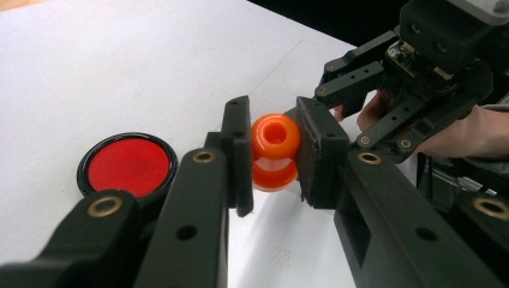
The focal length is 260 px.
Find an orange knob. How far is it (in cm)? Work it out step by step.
Location: (274, 130)
Opposite edges: (275, 114), (275, 190)
Apparent span = 190 - 114 = 76 px
Actual span ≈ 3.0 cm
Distance = focal length × actual span / apparent span = 260 × 3.0 / 76 = 10.3 cm
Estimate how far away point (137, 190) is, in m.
0.182
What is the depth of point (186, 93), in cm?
27.9
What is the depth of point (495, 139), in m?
0.197
